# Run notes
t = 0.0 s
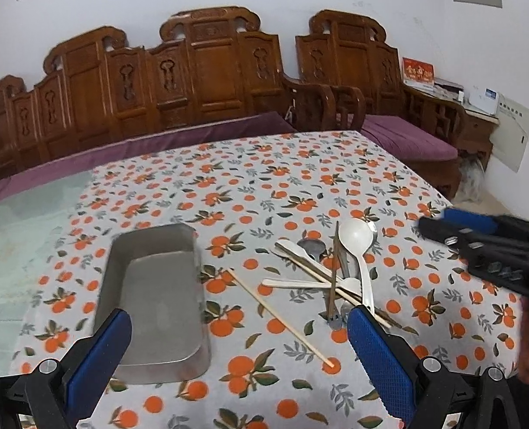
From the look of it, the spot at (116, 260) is 33.2cm from the camera.
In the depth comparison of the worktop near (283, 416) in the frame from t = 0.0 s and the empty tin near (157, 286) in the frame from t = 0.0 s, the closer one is the worktop.
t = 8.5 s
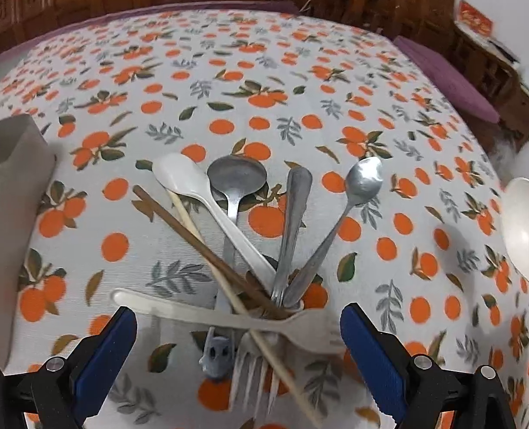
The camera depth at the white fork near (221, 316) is 14.5cm.
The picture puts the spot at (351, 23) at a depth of 54.6cm.
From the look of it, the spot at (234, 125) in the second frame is 23.1cm from the camera.
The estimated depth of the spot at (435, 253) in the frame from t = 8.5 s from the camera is 19.1cm.
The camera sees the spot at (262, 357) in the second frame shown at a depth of 13.6cm.
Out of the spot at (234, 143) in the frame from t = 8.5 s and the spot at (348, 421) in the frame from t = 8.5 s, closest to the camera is the spot at (348, 421) in the frame from t = 8.5 s.
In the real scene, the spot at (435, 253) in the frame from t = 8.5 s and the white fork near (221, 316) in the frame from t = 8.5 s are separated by 17.8cm, point to point.
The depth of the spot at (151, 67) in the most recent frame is 28.0cm.
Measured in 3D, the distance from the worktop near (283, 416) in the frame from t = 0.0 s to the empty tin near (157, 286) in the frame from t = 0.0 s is 23.5cm.
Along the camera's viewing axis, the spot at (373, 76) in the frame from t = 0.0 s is 138.6cm out.
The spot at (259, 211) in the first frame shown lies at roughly 47.3cm from the camera.
